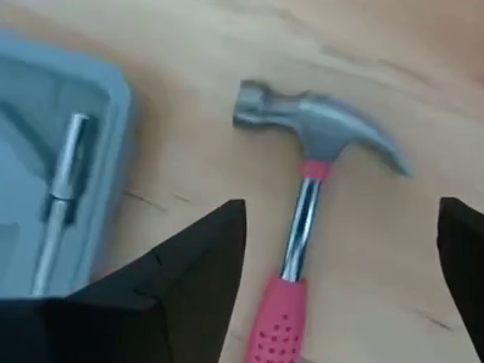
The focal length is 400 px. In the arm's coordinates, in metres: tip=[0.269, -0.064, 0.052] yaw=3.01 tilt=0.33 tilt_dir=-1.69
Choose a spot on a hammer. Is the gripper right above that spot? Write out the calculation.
Hammer: at (300, 234)
Spot straight below the gripper: (325, 186)
Offset right in the picture ≈ -0.010 m
Offset up in the picture ≈ -0.021 m
Picture right, in the arm's axes = (cos(yaw), sin(yaw)) = (cos(3.01), sin(3.01)) = (-0.991, 0.131)
Picture up, in the arm's axes = (-sin(yaw), cos(yaw)) = (-0.131, -0.991)
Move = offset right × picture right + offset up × picture up = -0.010 × (-0.991, 0.131) + (-0.021) × (-0.131, -0.991) = (0.013, 0.020) m
New position = tip + move = (0.269, -0.064) + (0.013, 0.020) = (0.282, -0.044) m
Length of the move = √(0.013² + 0.020²) = 0.024 m
Lined up (within 0.02 m)? 0.024 ≥ 0.02, so no
